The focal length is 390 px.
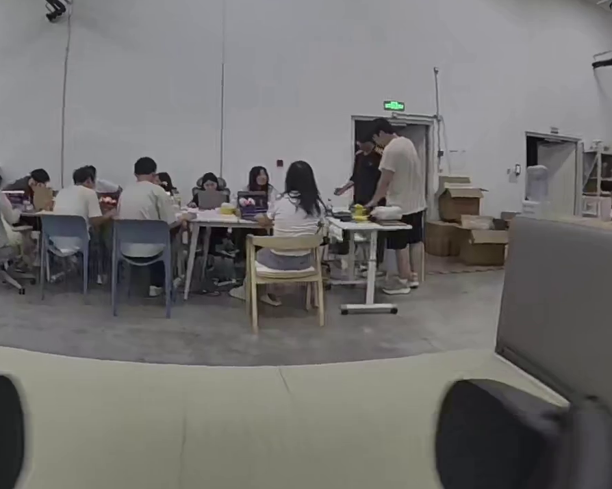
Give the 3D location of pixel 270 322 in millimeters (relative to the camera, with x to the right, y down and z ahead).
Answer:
(-266, 620, 3050)

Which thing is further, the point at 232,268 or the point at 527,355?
the point at 232,268

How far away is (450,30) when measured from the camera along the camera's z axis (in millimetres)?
6054

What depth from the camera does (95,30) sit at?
188.97 inches

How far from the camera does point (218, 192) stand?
13.915ft

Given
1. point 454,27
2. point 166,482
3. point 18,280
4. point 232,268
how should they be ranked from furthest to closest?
1. point 454,27
2. point 232,268
3. point 18,280
4. point 166,482

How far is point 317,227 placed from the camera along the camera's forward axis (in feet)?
9.281

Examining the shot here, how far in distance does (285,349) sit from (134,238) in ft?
4.661

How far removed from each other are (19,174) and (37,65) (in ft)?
6.005

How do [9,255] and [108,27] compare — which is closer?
[9,255]

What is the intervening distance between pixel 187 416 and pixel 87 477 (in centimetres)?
32.8

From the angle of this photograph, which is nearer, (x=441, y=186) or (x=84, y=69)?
(x=84, y=69)

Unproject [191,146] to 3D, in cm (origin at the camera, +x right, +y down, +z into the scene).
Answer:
(-168.8, -145.1, 547.4)

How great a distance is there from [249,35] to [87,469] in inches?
236.06

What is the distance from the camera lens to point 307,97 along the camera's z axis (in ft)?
18.793

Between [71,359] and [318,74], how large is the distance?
558.6cm

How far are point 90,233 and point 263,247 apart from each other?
1625mm

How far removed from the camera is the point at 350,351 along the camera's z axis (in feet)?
8.380

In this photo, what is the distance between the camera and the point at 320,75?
570.8 cm

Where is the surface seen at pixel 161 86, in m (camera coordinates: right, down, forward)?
(-2.119, -2.367, 5.210)

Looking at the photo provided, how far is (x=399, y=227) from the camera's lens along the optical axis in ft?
10.307

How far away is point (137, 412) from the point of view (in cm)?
92.3

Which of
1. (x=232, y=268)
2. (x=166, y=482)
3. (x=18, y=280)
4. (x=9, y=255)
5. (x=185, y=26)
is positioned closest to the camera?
(x=166, y=482)
